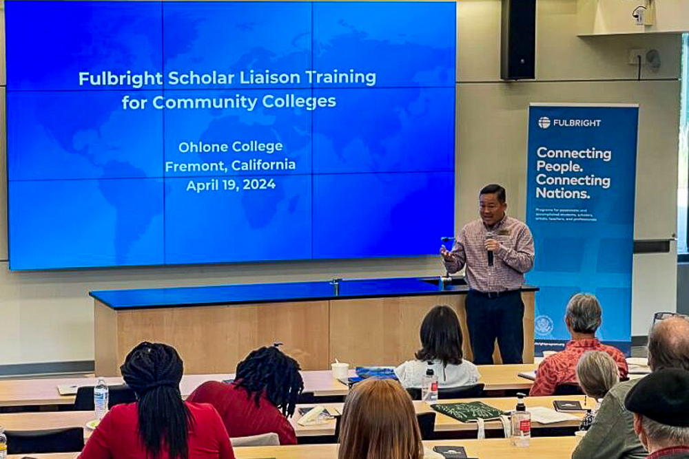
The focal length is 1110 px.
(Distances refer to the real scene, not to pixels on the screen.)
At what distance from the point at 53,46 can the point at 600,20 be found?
193 inches

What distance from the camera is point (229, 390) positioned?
4637mm

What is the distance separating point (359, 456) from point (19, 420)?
2506 millimetres

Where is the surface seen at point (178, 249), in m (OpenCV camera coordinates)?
(-1.42, 0.17, 9.55)

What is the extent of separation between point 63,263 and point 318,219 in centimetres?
222

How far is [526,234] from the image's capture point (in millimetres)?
8047

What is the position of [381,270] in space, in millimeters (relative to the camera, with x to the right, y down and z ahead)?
(337, 372, 10164)

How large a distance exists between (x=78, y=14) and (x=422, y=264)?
12.3 feet

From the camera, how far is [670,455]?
2807 millimetres

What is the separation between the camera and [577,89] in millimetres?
10523

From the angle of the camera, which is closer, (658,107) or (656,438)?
(656,438)

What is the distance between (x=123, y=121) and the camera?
30.6ft

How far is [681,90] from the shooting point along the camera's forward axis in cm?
1107

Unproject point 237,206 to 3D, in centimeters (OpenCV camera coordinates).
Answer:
(-93, -20, 965)

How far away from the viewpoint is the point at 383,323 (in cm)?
815

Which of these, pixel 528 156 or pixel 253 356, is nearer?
pixel 253 356

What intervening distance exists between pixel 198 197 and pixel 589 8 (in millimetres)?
4059

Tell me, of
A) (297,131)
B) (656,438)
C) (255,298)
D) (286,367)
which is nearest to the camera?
(656,438)

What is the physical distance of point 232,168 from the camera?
9.62 metres

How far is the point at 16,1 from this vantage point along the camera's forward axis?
9.02 m

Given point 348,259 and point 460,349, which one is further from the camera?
point 348,259

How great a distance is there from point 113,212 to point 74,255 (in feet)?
1.59

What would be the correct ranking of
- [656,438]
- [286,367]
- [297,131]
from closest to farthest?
[656,438], [286,367], [297,131]
